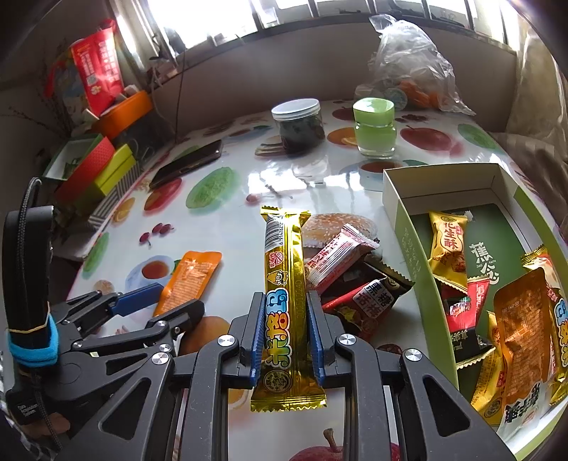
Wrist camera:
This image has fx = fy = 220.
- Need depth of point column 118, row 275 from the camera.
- It's about 23.5 cm away.
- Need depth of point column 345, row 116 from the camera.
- It's about 34.1 cm away.
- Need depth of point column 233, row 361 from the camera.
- It's about 7.1 cm away.
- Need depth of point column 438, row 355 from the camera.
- It's about 8.6 cm away.
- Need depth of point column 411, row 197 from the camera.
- It's about 17.8 cm away.
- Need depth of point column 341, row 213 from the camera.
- It's about 19.6 cm away.
